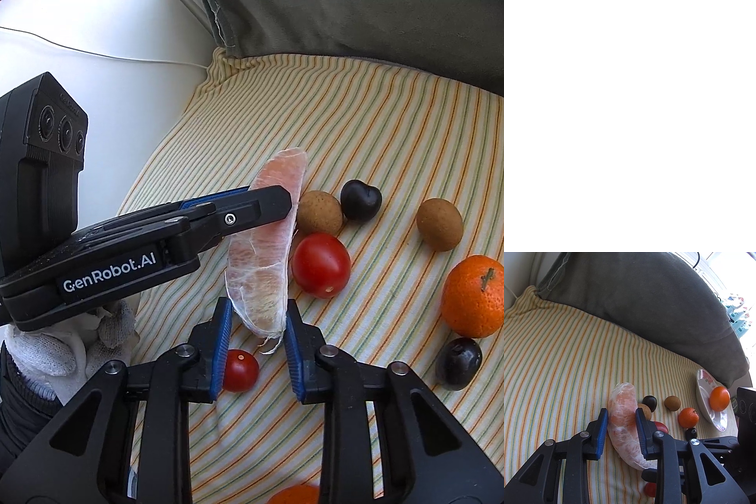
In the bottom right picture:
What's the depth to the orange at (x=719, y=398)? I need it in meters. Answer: I'd say 0.235 m.
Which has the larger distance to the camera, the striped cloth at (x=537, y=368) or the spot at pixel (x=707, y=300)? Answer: The spot at pixel (x=707, y=300) is deeper.
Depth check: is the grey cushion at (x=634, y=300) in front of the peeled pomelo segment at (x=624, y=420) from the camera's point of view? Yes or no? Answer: No.
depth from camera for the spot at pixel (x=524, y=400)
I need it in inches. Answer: 3.3 in.
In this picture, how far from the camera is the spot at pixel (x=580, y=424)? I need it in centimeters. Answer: Looks like 10.8 cm.
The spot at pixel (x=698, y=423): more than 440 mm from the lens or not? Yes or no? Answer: No.
